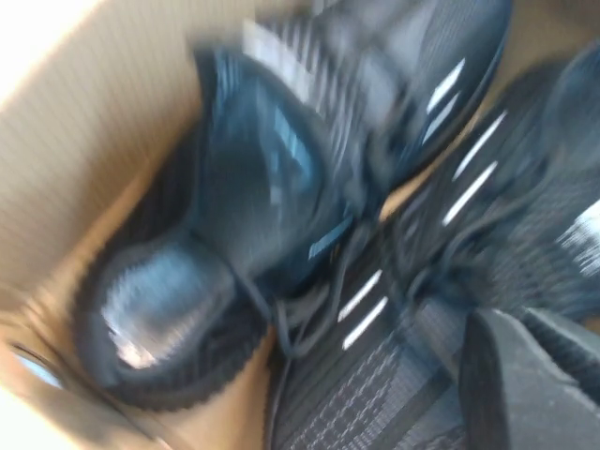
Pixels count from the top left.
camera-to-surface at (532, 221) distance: 228 mm
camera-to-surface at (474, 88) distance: 279 mm
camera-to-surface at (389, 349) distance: 233 mm
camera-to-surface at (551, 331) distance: 101 mm
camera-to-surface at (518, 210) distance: 231 mm
